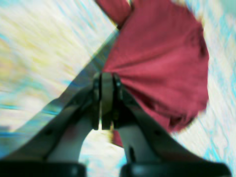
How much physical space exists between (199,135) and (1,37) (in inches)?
18.11

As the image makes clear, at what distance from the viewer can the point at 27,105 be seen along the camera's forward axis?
167mm

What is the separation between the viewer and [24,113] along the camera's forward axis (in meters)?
0.16

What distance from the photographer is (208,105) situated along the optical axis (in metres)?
0.42

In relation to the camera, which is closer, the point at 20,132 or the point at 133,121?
the point at 133,121

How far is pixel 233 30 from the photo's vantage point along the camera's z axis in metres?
0.69

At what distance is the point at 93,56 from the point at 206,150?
1.230 ft

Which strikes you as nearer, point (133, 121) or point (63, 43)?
point (133, 121)

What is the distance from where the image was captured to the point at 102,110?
97mm

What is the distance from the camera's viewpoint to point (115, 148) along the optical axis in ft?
0.74

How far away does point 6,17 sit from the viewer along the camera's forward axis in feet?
0.57

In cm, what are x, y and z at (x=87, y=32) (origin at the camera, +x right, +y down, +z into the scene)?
(-5.7, -10.3, 24.0)

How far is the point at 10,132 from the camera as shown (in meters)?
0.15

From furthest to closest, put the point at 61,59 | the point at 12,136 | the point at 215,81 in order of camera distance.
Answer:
1. the point at 215,81
2. the point at 61,59
3. the point at 12,136

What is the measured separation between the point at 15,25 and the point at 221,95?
59.6cm

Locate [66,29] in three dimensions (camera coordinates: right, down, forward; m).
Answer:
(-0.087, -0.099, 0.219)

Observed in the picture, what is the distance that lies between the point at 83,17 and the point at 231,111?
1.861ft

